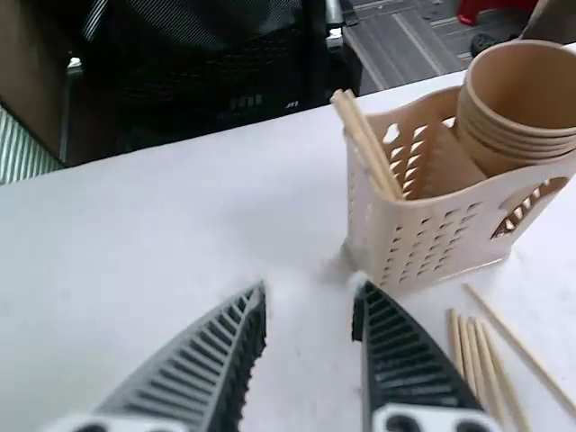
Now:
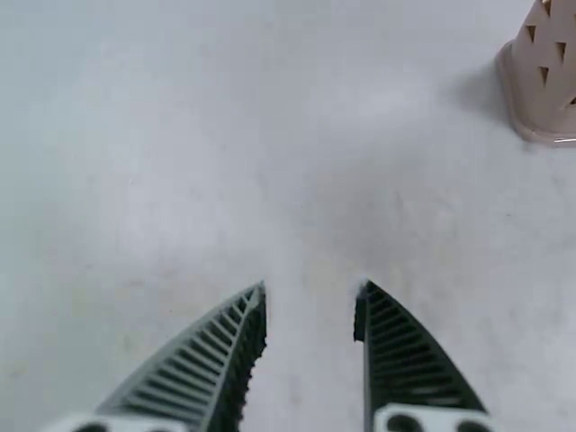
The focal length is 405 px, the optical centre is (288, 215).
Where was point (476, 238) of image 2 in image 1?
[343, 377]
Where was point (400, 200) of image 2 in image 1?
[294, 362]
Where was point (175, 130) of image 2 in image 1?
[142, 346]
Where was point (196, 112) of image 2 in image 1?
[154, 330]
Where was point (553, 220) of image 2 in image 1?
hidden
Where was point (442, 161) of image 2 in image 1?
[315, 329]
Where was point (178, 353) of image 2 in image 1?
on the gripper
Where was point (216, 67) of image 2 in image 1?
[163, 294]
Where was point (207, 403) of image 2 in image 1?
on the gripper
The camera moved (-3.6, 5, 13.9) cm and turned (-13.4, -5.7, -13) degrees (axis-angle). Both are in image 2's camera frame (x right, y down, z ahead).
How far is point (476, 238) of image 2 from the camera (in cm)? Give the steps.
Match in image 1: (343, 377)
Lens distortion: small
Without the rotation = (343, 377) rotated by (13.4, 5.7, 13) degrees = (354, 289)
Shift in x = 354 − 476 = -122 px
Pixels from centre = 354 − 288 = 66 px
Depth = (focal length × move right − pixels from centre × move ahead) ÷ shift = (405 × (-3.6) − 66 × 13.9) ÷ (-122) = (-1458 − 917.4) ÷ (-122) = -2375.4 ÷ (-122) = 19.5 cm
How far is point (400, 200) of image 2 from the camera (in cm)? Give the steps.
Match in image 1: (294, 362)
Lens distortion: small
Without the rotation = (294, 362) rotated by (13.4, 5.7, 13) degrees = (312, 265)
Shift in x = 312 − 400 = -88 px
Pixels from centre = 312 − 288 = 24 px
Depth = (focal length × move right − pixels from centre × move ahead) ÷ shift = (405 × (-3.6) − 24 × 13.9) ÷ (-88) = (-1458 − 333.6) ÷ (-88) = -1791.6 ÷ (-88) = 20.4 cm
